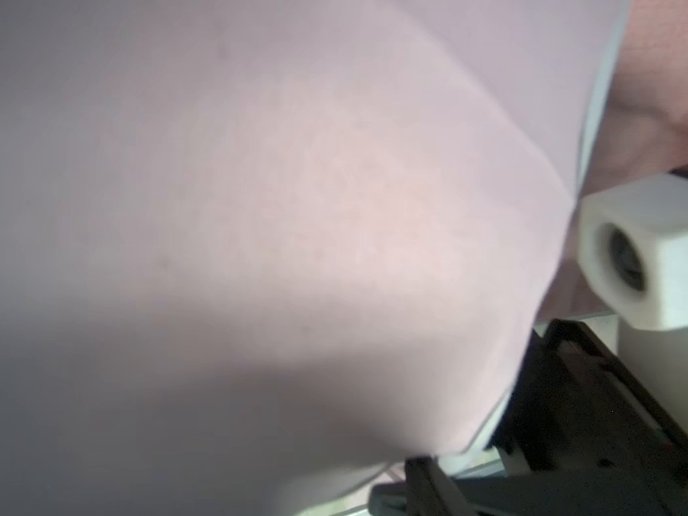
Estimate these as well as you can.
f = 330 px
Find the depth of the surface at (444, 490). [m] No need to be exact.
0.08 m

The surface at (414, 459) to the surface at (412, 503), how far (m)? No need to be exact.
0.01 m

Give the depth of the surface at (412, 503) relative to the camera. [m] No need to be exact.
0.09 m

Camera-to-surface at (414, 459) range (m)? No need to be exact.
0.09 m

Give me the depth of the surface at (441, 492). [m] No need to be exact.
0.08 m

